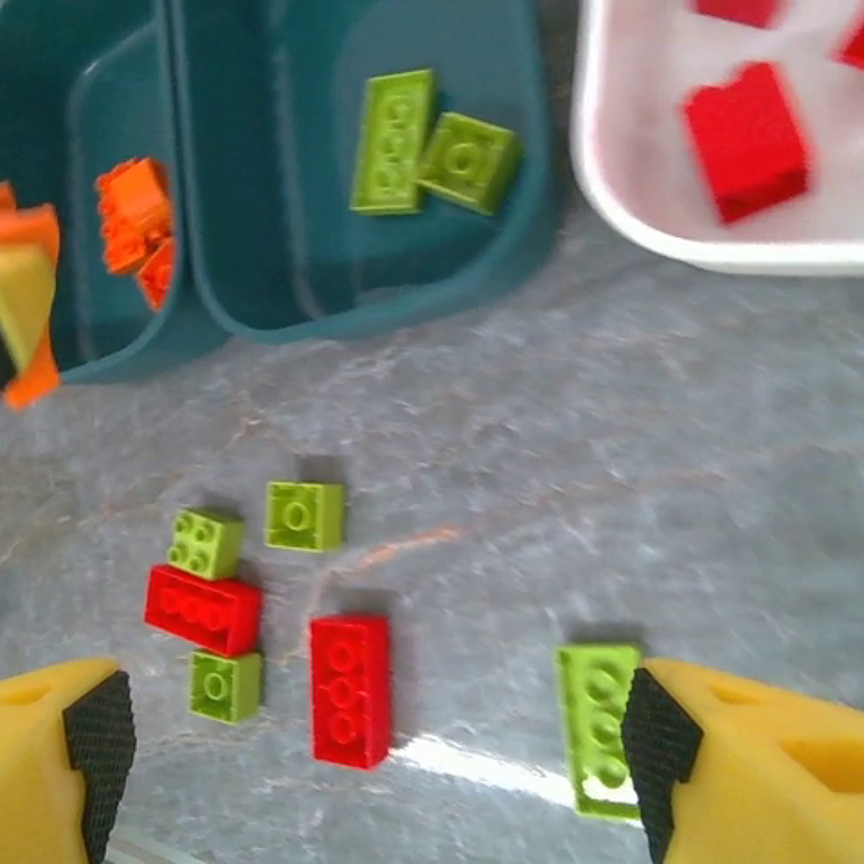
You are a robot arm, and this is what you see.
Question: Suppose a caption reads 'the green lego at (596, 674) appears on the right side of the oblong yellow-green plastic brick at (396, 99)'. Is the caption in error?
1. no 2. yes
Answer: 1. no

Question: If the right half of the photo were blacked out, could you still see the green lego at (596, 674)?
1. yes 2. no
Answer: 2. no

